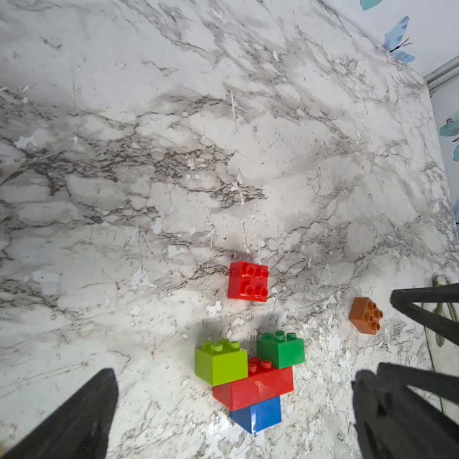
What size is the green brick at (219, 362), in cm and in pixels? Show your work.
True size ≈ 4.2 cm
Opposite edges: (195, 365), (247, 359)
Size in the image = √((247 - 195)² + (365 - 359)²) = 52 px
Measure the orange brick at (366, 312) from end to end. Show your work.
True size ≈ 4.0 cm
Opposite edges: (362, 332), (370, 299)
Size in the image = √((370 - 362)² + (332 - 299)²) = 34 px
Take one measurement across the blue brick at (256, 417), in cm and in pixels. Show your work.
True size ≈ 3.6 cm
Opposite edges: (237, 424), (281, 410)
Size in the image = √((281 - 237)² + (424 - 410)²) = 46 px
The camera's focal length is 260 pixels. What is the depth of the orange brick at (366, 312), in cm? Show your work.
Distance from the camera = focal length × true size / size in the image = 260 × 4.0 / 34 = 30.6 cm
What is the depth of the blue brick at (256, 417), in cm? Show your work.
Distance from the camera = focal length × true size / size in the image = 260 × 3.6 / 46 = 20.3 cm
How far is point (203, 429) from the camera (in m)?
0.206
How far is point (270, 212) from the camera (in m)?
0.283
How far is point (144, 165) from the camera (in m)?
0.216
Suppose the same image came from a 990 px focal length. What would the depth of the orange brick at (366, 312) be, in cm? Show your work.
Distance from the camera = focal length × true size / size in the image = 990 × 4.0 / 34 = 116.5 cm
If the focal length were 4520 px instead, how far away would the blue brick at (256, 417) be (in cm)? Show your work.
Distance from the camera = focal length × true size / size in the image = 4520 × 3.6 / 46 = 353.7 cm
